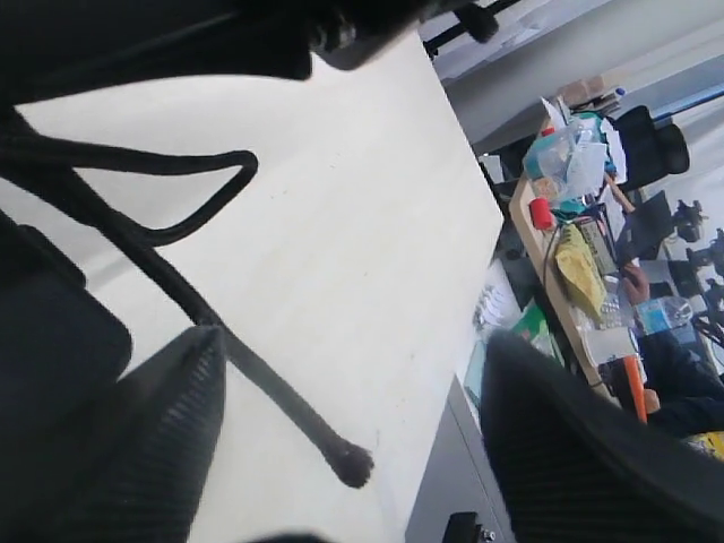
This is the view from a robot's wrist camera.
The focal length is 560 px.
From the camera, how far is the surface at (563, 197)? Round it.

1.3 m

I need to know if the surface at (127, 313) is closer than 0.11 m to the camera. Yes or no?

no

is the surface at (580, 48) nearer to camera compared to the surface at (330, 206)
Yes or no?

no

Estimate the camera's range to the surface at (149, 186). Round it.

0.3 m

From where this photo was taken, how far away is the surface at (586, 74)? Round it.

2.4 m

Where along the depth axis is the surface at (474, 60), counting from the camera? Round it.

2.5 m

